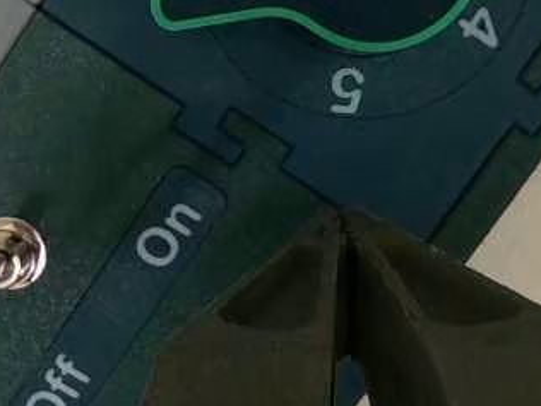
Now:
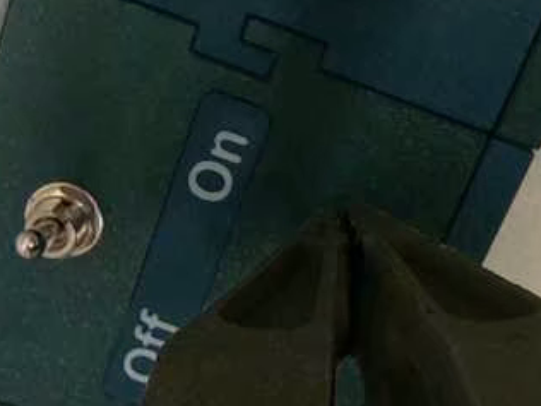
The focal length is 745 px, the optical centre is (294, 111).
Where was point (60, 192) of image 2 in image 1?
[13, 227]
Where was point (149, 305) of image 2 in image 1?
[67, 352]
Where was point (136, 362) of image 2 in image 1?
[38, 404]
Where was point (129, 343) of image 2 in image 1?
[37, 384]
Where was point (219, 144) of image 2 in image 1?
[174, 215]
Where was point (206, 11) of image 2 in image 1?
[194, 94]
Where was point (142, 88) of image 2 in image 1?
[117, 149]
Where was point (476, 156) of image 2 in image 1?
hidden
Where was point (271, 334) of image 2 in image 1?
on the gripper
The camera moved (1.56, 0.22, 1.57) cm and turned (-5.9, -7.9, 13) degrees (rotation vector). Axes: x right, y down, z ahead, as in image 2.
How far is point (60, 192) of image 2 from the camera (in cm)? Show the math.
Match in image 1: (13, 227)
Lens distortion: small
Corrected for the turn = (13, 227) rotated by (5.9, 7.9, -13) degrees = (150, 193)
Shift in x = 150 − 60 = 90 px
Pixels from centre = 150 − 294 = -144 px
Depth = (focal length × move right − pixels from centre × move ahead) ÷ shift = (745 × 1.56 − (-144) × 1.57) ÷ 90 = (1162.2 − (-226.08)) ÷ 90 = 1388.28 ÷ 90 = 15.4 cm
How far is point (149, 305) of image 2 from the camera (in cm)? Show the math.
Match in image 1: (67, 352)
Lens distortion: small
Corrected for the turn = (67, 352) rotated by (5.9, 7.9, -13) degrees = (227, 296)
Shift in x = 227 − 149 = 78 px
Pixels from centre = 227 − 294 = -67 px
Depth = (focal length × move right − pixels from centre × move ahead) ÷ shift = (745 × 1.56 − (-67) × 1.57) ÷ 78 = (1162.2 − (-105.19)) ÷ 78 = 1267.39 ÷ 78 = 16.2 cm
